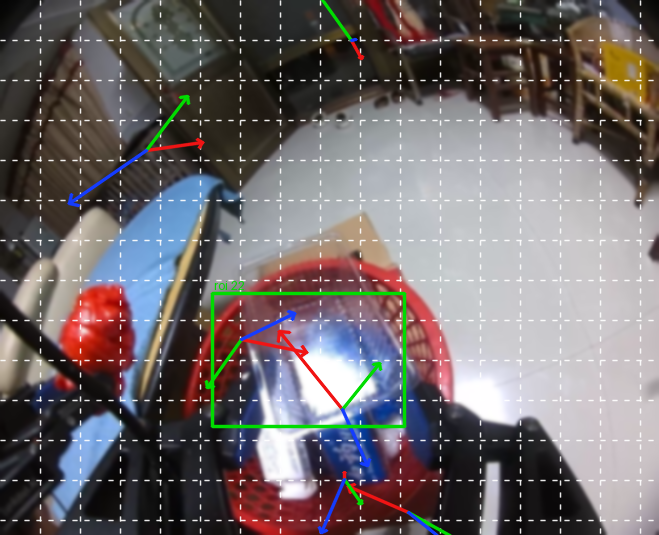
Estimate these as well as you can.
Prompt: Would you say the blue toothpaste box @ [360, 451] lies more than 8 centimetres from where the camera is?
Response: Yes.

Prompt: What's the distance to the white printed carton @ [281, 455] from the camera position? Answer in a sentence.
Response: The white printed carton @ [281, 455] sits about 18.1 centimetres away.

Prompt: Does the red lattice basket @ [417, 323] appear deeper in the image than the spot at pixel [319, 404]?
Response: Yes.

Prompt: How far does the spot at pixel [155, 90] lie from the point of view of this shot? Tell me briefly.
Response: Roughly 122.2 centimetres.

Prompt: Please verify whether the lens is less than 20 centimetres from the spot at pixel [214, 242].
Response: No.

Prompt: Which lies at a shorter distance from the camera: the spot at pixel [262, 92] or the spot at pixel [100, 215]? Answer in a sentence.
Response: The spot at pixel [100, 215] is closer to the camera.

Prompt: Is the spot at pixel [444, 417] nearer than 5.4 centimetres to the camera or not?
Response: No.

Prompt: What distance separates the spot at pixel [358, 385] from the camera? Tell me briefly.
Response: Roughly 12.0 centimetres.

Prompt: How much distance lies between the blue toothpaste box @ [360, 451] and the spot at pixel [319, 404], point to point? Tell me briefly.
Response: About 10.3 centimetres apart.

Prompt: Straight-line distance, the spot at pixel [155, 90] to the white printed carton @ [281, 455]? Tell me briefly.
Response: Somewhere around 202.8 centimetres.

